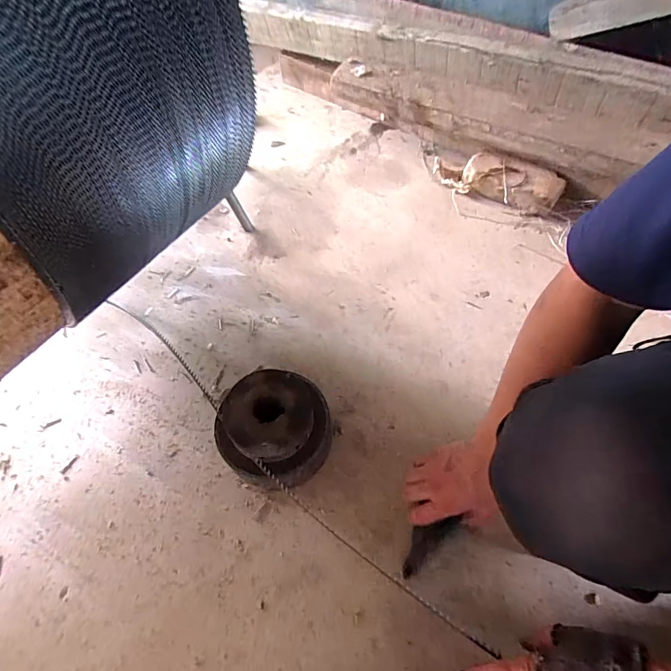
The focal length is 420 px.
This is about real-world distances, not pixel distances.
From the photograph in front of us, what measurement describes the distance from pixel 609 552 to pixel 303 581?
1.311 feet

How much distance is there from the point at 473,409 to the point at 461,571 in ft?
0.751

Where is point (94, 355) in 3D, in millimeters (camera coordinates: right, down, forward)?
(-423, 35, 736)

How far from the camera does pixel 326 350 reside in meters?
0.726

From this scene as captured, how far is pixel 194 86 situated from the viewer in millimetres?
453

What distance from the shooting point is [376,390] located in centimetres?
68.1

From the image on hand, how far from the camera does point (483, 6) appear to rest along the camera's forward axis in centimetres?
100.3

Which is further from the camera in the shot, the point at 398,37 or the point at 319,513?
the point at 398,37

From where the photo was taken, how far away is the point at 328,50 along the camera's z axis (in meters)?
1.074

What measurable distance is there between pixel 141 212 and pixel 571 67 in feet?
2.822

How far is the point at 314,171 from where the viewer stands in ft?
3.331

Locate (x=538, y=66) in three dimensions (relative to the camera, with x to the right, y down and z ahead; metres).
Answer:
(0.407, -0.538, 0.840)

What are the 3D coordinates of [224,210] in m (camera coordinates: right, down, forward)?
(-0.245, -0.276, 0.928)

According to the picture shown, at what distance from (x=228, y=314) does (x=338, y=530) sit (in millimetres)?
418

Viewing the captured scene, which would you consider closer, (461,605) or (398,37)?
(461,605)

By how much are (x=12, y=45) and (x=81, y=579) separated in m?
0.588

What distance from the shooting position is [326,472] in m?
0.605

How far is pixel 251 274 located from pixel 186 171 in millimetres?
333

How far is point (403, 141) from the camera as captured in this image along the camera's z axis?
1.090m

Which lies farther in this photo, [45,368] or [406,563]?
[45,368]

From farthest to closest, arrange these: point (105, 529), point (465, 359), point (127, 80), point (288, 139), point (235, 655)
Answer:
point (288, 139), point (465, 359), point (105, 529), point (235, 655), point (127, 80)

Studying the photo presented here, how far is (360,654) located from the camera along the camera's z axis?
49.0 centimetres

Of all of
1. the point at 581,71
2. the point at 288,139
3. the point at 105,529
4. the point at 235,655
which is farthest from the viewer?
the point at 288,139
